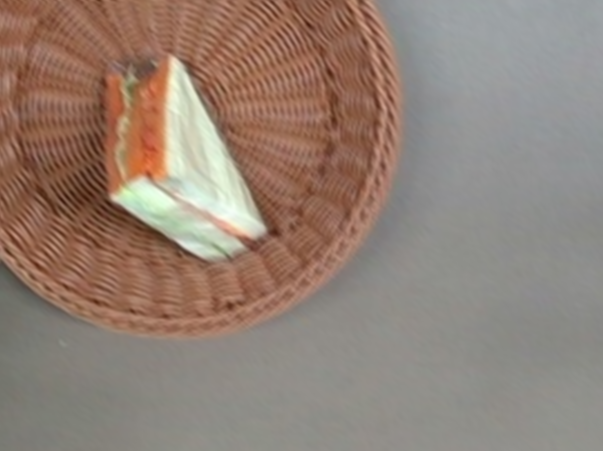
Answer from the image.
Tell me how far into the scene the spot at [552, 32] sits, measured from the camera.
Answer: Approx. 62.4 centimetres
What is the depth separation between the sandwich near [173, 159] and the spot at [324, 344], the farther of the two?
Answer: Approx. 17.1 centimetres
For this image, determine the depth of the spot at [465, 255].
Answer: Approx. 65.4 centimetres
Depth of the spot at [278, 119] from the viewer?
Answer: Approx. 59.3 centimetres
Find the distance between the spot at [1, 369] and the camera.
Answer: Approx. 62.6 centimetres
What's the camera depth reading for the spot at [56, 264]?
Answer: Approx. 57.2 centimetres
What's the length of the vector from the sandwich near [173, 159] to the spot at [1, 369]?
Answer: Approx. 25.0 centimetres
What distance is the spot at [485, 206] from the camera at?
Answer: Approx. 64.8 centimetres
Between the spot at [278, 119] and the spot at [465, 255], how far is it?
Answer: Approx. 17.6 centimetres
